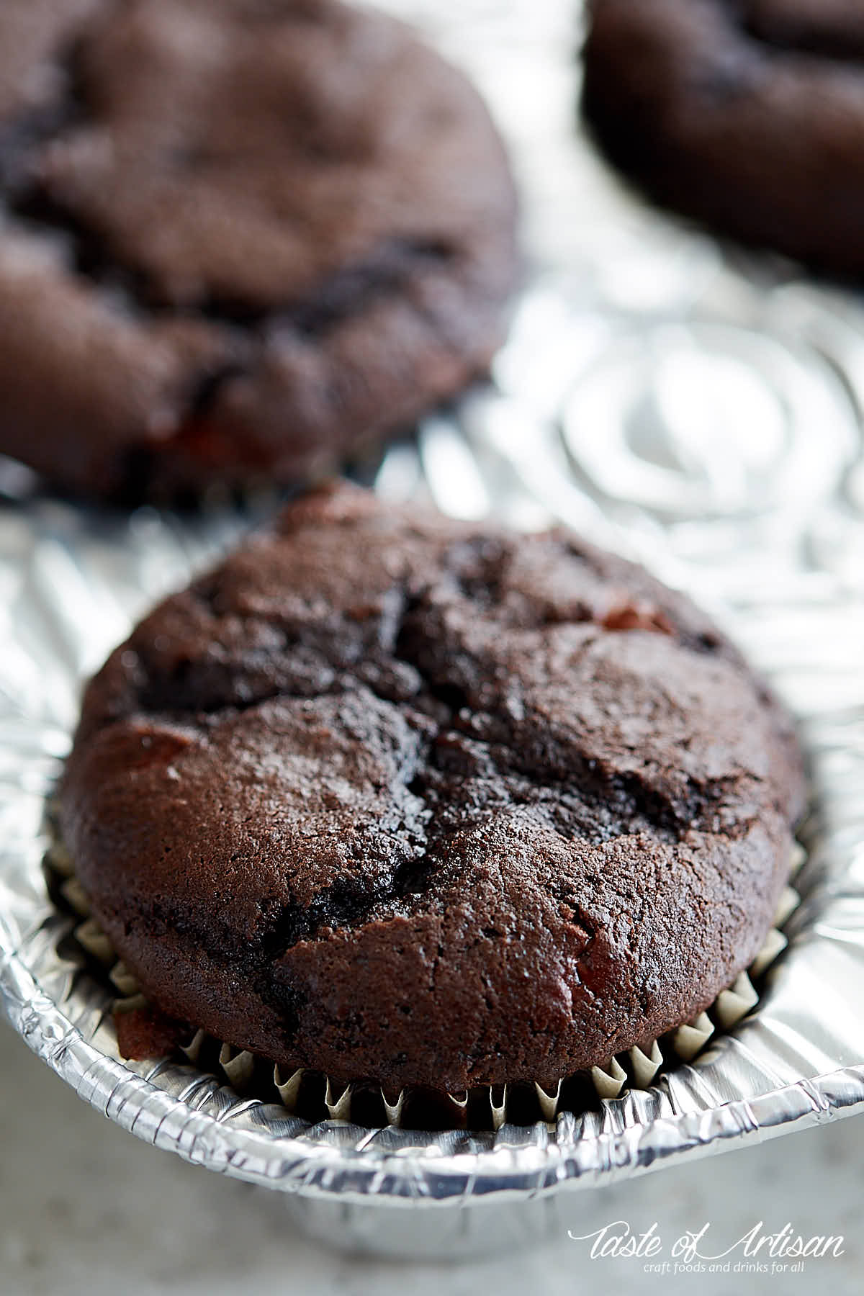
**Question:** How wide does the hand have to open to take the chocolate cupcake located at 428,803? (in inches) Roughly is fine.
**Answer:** Roughly 3 inches.

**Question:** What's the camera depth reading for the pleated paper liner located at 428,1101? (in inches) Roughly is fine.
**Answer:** It's 8 inches away.

